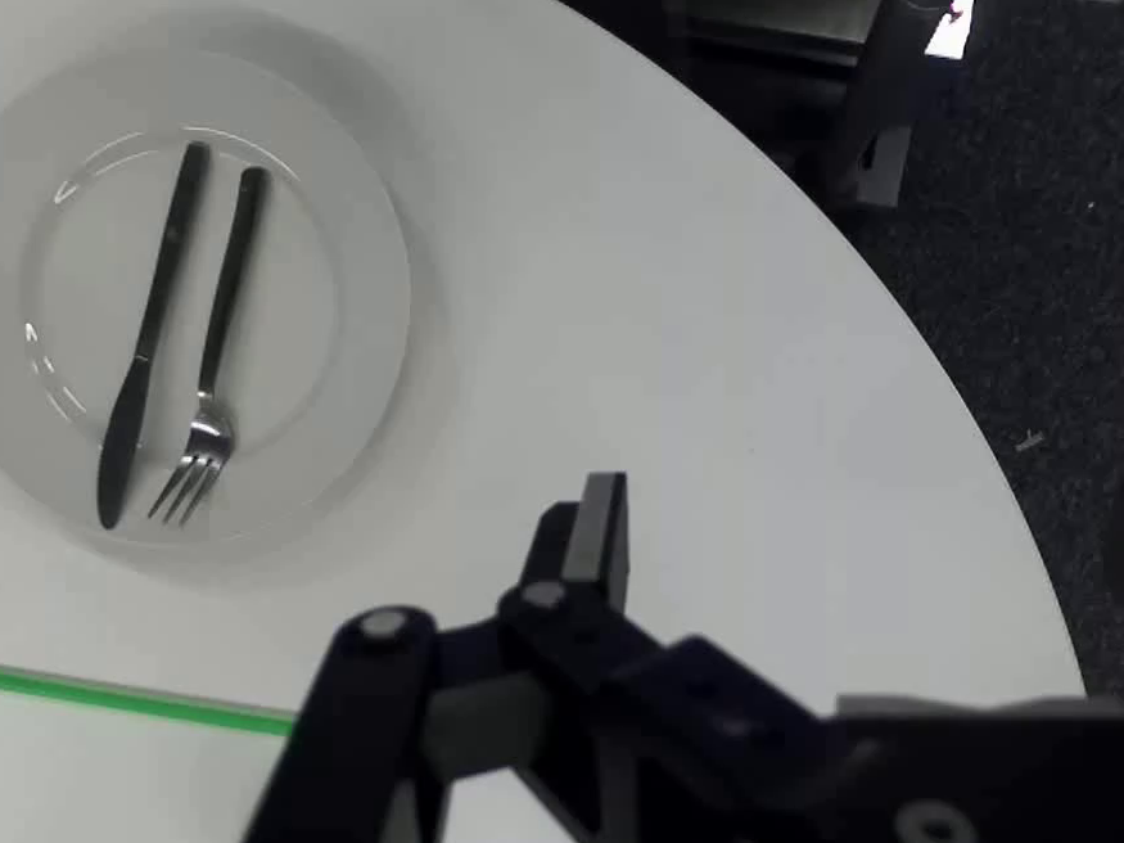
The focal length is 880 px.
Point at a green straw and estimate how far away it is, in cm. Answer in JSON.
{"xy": [134, 701], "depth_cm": 48.6}
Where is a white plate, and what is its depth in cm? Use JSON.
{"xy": [61, 193], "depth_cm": 46.4}
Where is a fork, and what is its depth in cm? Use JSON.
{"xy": [208, 446], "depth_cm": 46.1}
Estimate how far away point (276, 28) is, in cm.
46.5
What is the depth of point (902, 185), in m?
1.153
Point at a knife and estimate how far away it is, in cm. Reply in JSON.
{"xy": [117, 456], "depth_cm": 45.5}
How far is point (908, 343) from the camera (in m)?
0.459
